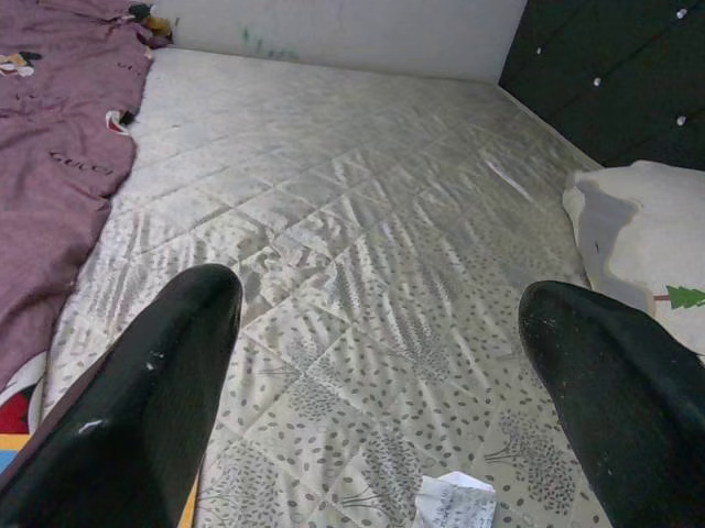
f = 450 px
depth gap the spot at pixel (361, 88) vs the spot at pixel (355, 146) (centimeters):
29.2
est. distance the spot at pixel (418, 300) to the spot at pixel (642, 48) (centimeters):
89.1
camera proximity the spot at pixel (242, 117) vs the spot at pixel (541, 284):
spot at pixel (541, 284)
the spot at pixel (495, 448) or the spot at pixel (418, 300) farther away:
spot at pixel (418, 300)
